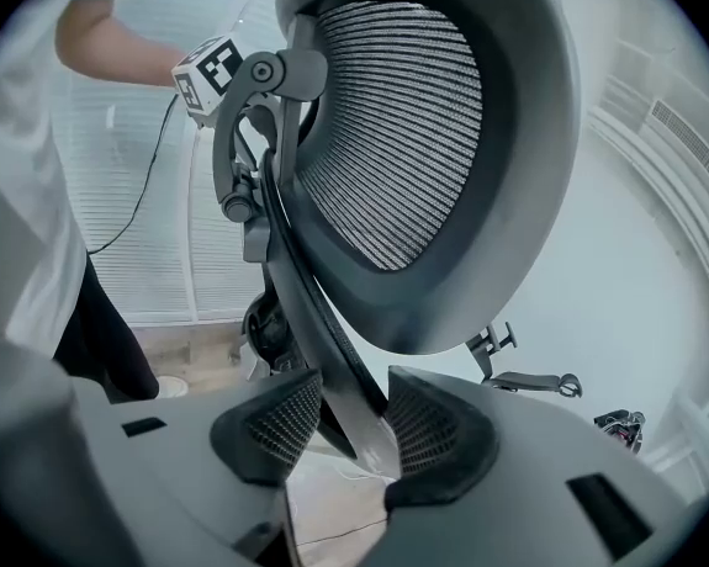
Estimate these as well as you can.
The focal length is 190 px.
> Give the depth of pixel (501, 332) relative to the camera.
63.6 inches.
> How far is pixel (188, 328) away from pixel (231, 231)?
26.3 inches.
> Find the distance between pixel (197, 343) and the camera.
31.5 inches.
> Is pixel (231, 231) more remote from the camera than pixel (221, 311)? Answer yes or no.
No.
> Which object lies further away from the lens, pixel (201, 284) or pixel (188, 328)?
Pixel (188, 328).
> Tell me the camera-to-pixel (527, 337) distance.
55.9 inches.
